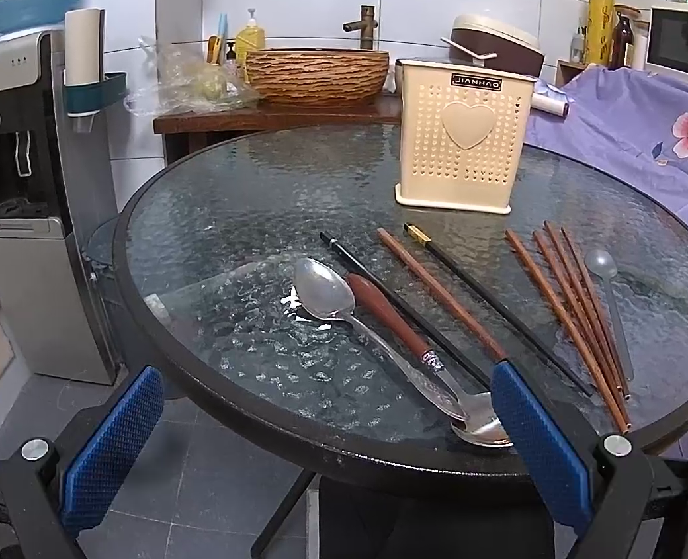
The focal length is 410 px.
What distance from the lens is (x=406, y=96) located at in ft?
1.230

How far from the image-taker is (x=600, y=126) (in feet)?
2.617

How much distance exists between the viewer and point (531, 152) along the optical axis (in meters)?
0.704

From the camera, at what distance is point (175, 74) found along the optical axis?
0.832 meters

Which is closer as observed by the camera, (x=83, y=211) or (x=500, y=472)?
(x=500, y=472)

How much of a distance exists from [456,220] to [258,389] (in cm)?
28.5

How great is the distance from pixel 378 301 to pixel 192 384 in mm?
130

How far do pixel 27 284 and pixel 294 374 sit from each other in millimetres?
964

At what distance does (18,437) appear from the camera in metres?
0.791

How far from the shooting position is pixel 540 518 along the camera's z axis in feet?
0.726

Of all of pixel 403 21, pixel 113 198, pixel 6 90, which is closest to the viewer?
pixel 6 90

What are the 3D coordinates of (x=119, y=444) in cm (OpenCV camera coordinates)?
(-5.2, 4.0, 8.0)

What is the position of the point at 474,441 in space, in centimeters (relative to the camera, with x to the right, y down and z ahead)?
(6.6, 8.3, 18.7)

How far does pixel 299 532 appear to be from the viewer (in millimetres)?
745

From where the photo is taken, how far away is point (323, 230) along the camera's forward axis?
0.382m

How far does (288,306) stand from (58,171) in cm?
75.9

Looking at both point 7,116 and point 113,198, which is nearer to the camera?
point 7,116

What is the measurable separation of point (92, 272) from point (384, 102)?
2.870 ft

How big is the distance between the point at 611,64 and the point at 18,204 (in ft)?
5.676

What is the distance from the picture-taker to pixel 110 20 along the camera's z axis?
0.735 meters

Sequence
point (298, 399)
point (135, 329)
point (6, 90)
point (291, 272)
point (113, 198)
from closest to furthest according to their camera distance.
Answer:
point (298, 399), point (135, 329), point (291, 272), point (6, 90), point (113, 198)

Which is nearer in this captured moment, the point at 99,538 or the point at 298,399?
the point at 298,399

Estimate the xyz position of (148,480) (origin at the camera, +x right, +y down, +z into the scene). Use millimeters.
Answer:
(-456, 490, 801)
